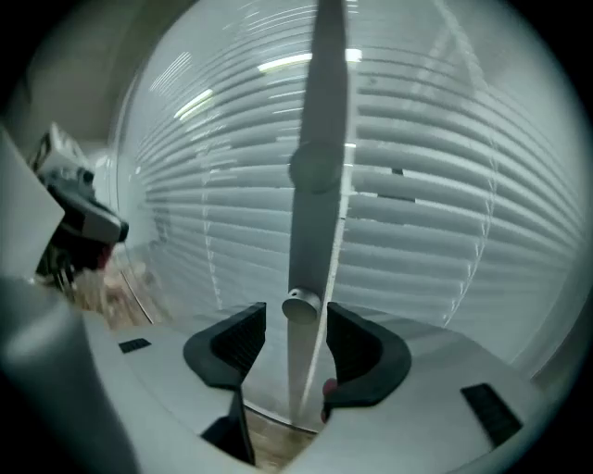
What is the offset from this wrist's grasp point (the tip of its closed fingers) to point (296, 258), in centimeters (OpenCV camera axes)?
(0.9, -3.3, 1.0)

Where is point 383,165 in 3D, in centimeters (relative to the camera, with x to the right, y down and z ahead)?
(7.8, -6.1, 10.3)

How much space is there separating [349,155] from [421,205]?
8.0 cm

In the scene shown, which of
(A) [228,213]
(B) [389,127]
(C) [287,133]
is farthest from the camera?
(A) [228,213]

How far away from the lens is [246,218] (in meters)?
0.17

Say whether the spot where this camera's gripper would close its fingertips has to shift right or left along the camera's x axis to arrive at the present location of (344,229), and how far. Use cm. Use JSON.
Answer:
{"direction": "right", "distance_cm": 5.5}

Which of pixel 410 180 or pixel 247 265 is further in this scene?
pixel 247 265

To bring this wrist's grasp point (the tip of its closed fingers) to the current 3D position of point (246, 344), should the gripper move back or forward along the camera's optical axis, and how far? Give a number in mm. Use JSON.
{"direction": "back", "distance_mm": 38}

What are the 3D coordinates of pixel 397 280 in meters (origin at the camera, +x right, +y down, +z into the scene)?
(0.107, 0.048, 0.122)

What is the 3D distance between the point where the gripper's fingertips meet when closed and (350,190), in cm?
11.1

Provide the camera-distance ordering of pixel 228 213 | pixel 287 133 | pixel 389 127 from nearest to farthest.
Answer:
pixel 389 127 < pixel 287 133 < pixel 228 213

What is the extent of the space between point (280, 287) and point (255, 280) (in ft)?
0.14

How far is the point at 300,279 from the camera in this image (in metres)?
0.12

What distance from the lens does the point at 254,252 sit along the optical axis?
0.601 feet

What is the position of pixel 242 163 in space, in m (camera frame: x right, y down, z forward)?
(-0.065, -0.090, 0.158)

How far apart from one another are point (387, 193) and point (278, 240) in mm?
125

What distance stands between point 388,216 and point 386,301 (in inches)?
3.73

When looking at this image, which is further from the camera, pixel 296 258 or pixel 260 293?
pixel 260 293

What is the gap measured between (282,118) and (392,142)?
115 mm

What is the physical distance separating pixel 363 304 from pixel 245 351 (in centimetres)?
13.1

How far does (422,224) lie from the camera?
0.10 meters

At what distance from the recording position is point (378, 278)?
0.13m

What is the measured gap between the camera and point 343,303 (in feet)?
0.48

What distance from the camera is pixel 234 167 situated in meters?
0.16

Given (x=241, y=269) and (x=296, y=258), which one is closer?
(x=296, y=258)

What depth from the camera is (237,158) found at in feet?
0.52

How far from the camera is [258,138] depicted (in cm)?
14.2
